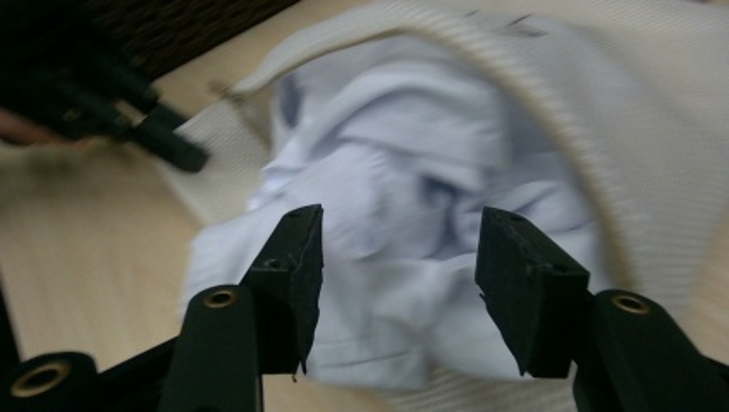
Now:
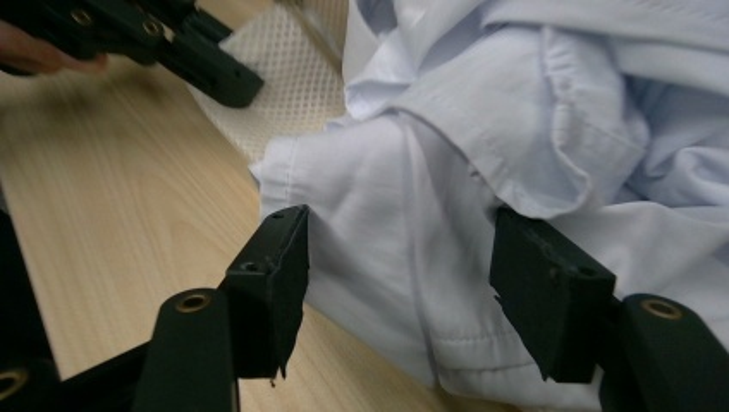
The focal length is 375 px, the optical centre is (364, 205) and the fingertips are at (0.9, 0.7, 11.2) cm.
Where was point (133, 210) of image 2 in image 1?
[103, 257]
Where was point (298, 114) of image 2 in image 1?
[237, 179]
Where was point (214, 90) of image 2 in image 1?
[172, 160]
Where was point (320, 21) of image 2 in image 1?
[256, 113]
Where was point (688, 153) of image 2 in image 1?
[465, 217]
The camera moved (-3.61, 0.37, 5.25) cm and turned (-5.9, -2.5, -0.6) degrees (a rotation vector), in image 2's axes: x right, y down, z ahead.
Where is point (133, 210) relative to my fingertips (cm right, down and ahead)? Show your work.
Match in image 1: (103, 257)
Lens distortion: small
With the camera's turn undone = (103, 257) rotated by (5.9, 2.5, 0.6) degrees = (128, 215)
Parallax in x = 128 − 133 = -5 px, too small to triangulate
Estimated depth ≈ 18.7 cm
Right of the camera = (x − centre x) × depth / focal length = (133 − 364) × 18.7 / 375 = -11.5 cm
Down from the camera = (y − centre y) × depth / focal length = (210 − 205) × 18.7 / 375 = 0.2 cm
Offset = (right, down, depth) − fingertips = (-11.5, 0.2, 18.7) − (0.9, 0.7, 11.2) = (-12.4, -0.5, 7.5) cm
Is that point where the fingertips would close? no
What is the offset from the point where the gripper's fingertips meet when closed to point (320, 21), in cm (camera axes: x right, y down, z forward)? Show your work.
Match in image 1: (256, 113)
Lens distortion: small
With the camera's turn undone = (256, 113) rotated by (5.9, 2.5, 0.6) degrees = (272, 71)
Parallax in y = 71 − 21 = 50 px
Pixels from centre = 71 − 205 = -134 px
Depth = (focal length × move down − pixels from centre × move ahead) / parallax = (375 × 0.37 − (-134) × 5.25) / 50 = (138.75 − (-703.5)) / 50 = 842.25 / 50 = 16.8 cm
Right of the camera = (x − centre x) × depth / focal length = (320 − 364) × 16.8 / 375 = -2.0 cm
Down from the camera = (y − centre y) × depth / focal length = (21 − 205) × 16.8 / 375 = -8.2 cm
Offset = (right, down, depth) − fingertips = (-2.0, -8.2, 16.8) − (0.9, 0.7, 11.2) = (-2.9, -8.9, 5.6) cm
Is that point where the fingertips would close? no
